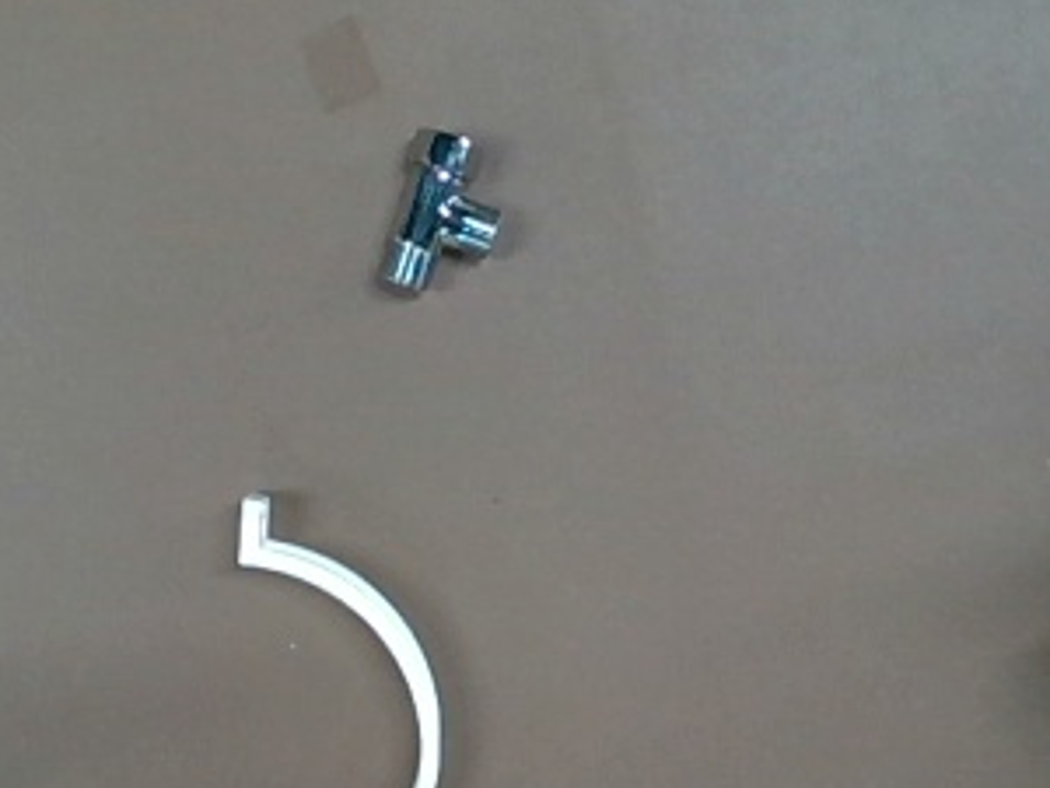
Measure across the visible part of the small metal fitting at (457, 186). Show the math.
Actual size ~ 5.0 cm
Edges: (435, 269), (471, 137)
Size in the image = sqrt((471 - 435)**2 + (269 - 137)**2) = 137 px
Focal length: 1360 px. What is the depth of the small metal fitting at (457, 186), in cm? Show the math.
Depth = focal length * actual size / size in the image = 1360 * 5.0 / 137 = 49.6 cm
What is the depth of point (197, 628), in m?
0.545
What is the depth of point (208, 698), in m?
0.550
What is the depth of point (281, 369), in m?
0.527
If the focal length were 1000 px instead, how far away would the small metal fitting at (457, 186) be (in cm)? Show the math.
Depth = focal length * actual size / size in the image = 1000 * 5.0 / 137 = 36.5 cm
